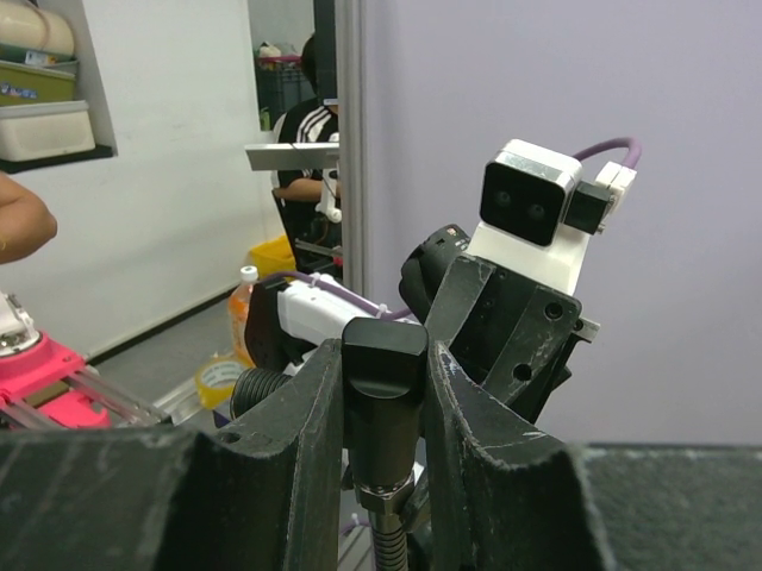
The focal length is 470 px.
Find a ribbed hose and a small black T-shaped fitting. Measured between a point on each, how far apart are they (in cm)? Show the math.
Ribbed hose: pixel (389, 546), depth ≈ 18.5 cm
Small black T-shaped fitting: pixel (382, 351), depth ≈ 13.1 cm
Difference in the image plane ≈ 8.4 cm
Depth difference = 18.5 - 13.1 = 5.4 cm
Straight-line distance = sqrt(difference in the image plane^2 + depth difference^2) = sqrt(8.4^2 + 5.4^2) = 10.0 cm
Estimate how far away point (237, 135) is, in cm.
261.6
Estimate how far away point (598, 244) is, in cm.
59.1
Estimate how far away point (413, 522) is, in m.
0.173
